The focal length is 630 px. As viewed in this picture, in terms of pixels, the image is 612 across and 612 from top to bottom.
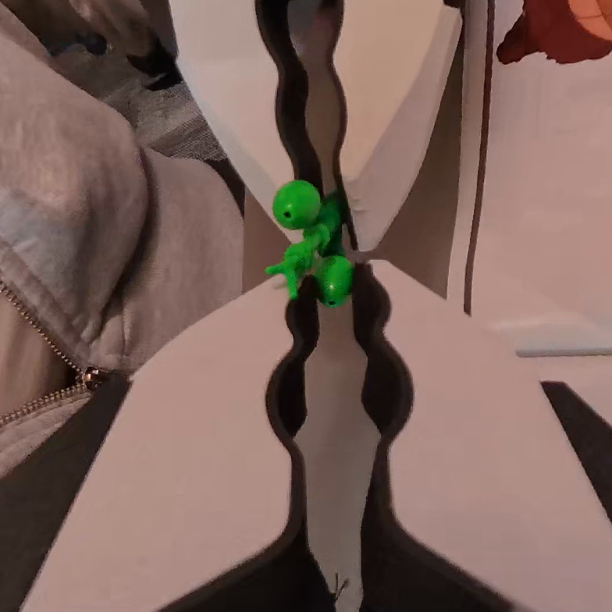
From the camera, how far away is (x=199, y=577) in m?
0.067

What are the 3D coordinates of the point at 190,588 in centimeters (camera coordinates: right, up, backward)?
(-1.2, -3.0, -6.6)

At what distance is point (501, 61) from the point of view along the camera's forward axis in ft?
0.589

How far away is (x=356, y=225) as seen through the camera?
14.7 cm

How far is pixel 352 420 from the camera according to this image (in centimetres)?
19.4

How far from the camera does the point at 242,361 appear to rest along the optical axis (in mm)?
99

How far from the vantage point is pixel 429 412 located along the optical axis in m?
0.087

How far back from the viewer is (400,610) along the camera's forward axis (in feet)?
0.233

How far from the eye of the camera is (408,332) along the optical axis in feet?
0.340
